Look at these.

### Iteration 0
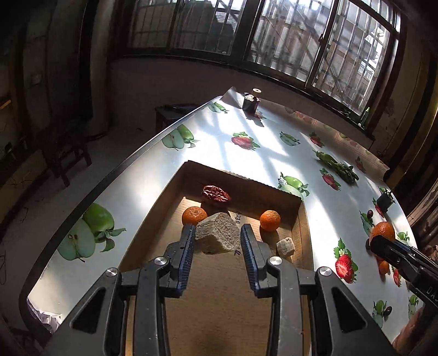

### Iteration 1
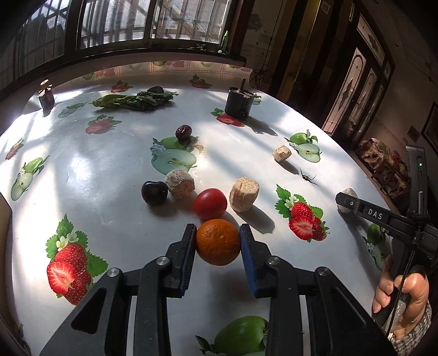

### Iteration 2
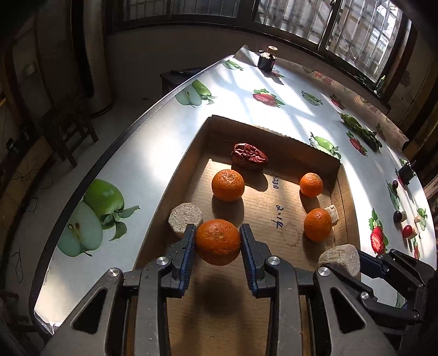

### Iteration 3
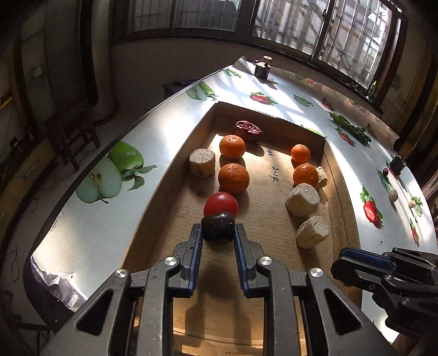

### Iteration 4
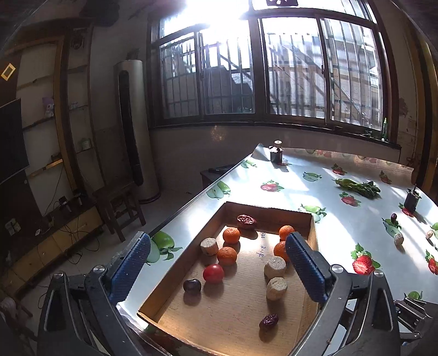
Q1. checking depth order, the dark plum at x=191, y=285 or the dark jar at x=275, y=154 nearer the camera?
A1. The dark plum

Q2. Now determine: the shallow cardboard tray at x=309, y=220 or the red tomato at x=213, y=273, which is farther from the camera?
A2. The shallow cardboard tray

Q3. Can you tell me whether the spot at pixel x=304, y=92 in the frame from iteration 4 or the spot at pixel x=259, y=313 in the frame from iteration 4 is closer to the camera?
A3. The spot at pixel x=259, y=313 in the frame from iteration 4

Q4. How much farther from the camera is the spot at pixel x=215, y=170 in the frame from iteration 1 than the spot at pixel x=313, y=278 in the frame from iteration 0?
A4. 15.6 cm

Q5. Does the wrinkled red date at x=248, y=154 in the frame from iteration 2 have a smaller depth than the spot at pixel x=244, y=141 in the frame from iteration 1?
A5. Yes

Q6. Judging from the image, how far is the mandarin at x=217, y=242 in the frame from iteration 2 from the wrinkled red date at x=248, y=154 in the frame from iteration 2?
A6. 11.8 cm

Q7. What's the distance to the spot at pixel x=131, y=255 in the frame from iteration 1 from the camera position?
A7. 12.4 cm

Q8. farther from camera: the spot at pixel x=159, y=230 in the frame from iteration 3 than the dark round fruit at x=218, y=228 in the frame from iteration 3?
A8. Yes

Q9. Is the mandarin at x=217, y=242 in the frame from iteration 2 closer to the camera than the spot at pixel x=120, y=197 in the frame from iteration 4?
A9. Yes

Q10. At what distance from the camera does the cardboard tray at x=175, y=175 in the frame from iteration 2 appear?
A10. 14.8 cm

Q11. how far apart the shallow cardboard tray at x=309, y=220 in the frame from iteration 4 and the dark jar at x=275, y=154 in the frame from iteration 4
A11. 45.4 cm

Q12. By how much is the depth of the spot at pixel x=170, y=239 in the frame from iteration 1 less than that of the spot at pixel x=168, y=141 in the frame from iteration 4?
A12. 175.2 cm

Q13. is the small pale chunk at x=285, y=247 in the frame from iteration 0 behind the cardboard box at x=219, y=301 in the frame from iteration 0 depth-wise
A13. Yes

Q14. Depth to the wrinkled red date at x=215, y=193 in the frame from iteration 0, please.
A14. 23.9 cm

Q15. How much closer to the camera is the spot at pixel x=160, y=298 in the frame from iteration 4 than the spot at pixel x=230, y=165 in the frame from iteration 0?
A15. 14.6 cm

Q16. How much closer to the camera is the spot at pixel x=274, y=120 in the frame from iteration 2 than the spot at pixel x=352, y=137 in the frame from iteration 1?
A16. 246.6 cm

